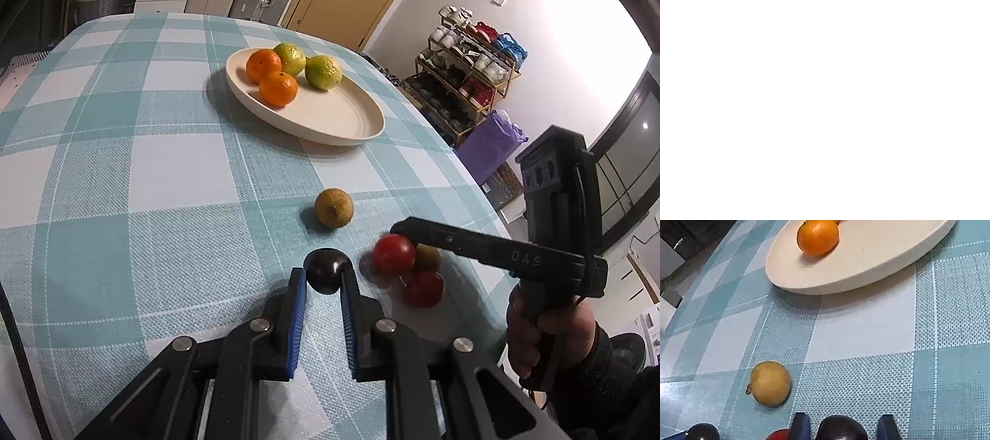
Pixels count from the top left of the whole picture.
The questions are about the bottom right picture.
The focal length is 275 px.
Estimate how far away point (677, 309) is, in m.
0.443
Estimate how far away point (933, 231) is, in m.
0.159
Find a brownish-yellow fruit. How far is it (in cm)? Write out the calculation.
Pixel: (770, 383)
Endpoints: (765, 406), (775, 361)
Size in the image = √((775 - 765)² + (406 - 361)²) = 46 px
True size ≈ 3.0 cm
Depth = focal length · true size / size in the image = 275 · 3.0 / 46 = 17.9 cm
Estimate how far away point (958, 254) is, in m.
0.177
